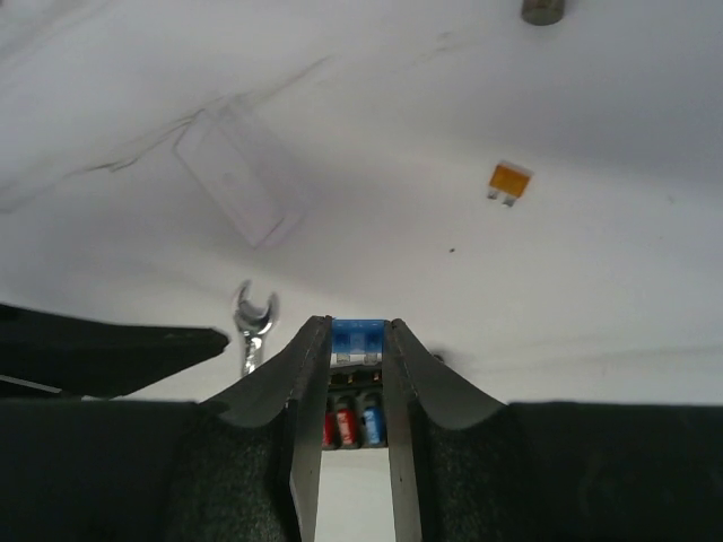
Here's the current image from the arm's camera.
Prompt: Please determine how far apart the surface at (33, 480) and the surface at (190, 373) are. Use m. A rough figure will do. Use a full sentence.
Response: Measured point to point, the surface at (33, 480) and the surface at (190, 373) are 0.34 meters apart.

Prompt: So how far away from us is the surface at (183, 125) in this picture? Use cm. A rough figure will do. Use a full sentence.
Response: The surface at (183, 125) has a depth from the camera of 31 centimeters.

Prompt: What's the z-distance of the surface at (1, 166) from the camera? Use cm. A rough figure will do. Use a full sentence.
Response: Relative to the camera, the surface at (1, 166) sits at a depth of 39 centimeters.

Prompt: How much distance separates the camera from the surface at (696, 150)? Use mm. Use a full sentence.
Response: The surface at (696, 150) lies at roughly 208 millimeters from the camera.

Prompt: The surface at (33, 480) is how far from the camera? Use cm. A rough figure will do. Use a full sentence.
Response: Seen from the camera, the surface at (33, 480) lies at a depth of 3 centimeters.

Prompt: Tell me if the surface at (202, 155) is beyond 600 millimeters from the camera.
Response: No.

